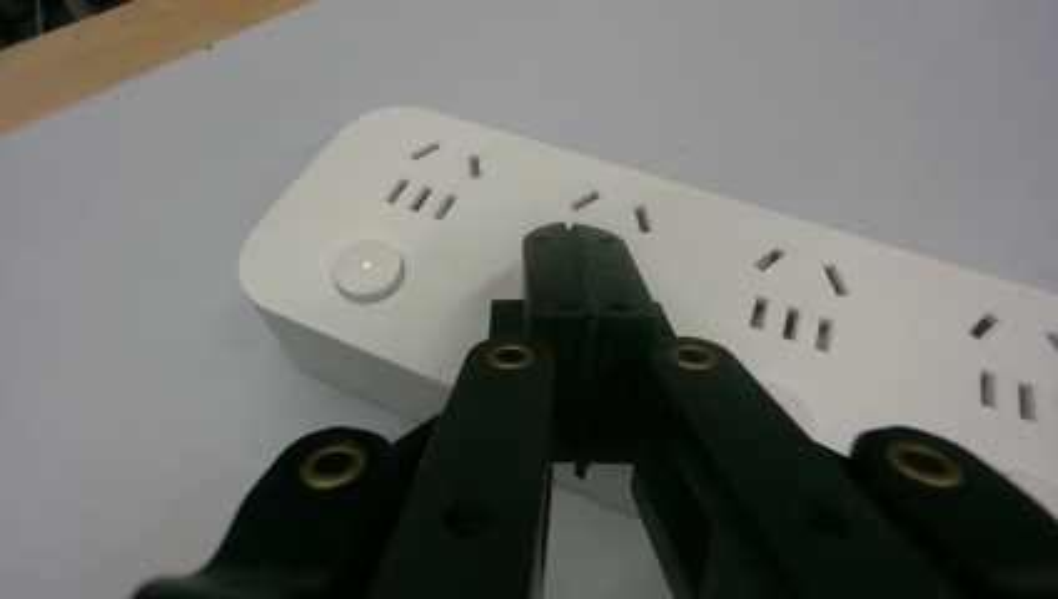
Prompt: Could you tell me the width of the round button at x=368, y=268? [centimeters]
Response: Around 1.5 cm, I'd say.

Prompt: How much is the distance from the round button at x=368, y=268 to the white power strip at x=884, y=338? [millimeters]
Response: It comes to 108 mm.

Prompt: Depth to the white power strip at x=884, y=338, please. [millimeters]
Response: It's about 108 mm away.

